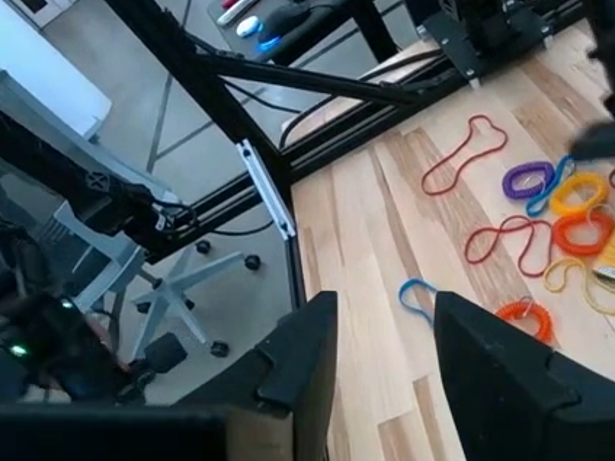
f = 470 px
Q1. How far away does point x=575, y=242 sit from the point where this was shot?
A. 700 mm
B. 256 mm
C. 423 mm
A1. C. 423 mm

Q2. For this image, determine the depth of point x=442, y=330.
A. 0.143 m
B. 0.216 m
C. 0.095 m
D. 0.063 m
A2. C. 0.095 m

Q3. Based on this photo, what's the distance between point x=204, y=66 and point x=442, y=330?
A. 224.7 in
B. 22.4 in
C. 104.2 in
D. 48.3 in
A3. B. 22.4 in

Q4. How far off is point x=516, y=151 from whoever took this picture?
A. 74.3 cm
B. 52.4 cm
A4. B. 52.4 cm

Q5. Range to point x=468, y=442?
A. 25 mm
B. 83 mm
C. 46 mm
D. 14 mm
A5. B. 83 mm

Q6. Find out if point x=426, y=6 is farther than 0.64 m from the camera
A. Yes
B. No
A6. A. Yes

